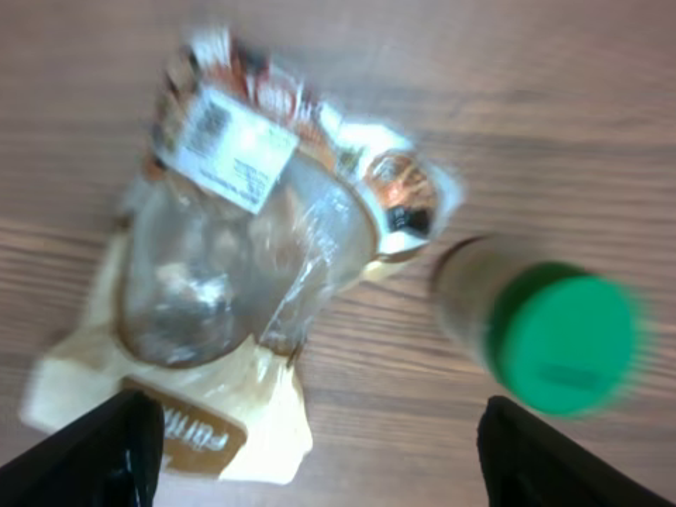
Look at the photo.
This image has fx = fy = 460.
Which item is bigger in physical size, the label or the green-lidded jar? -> green-lidded jar
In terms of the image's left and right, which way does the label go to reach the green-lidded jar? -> right
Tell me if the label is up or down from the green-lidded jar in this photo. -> up
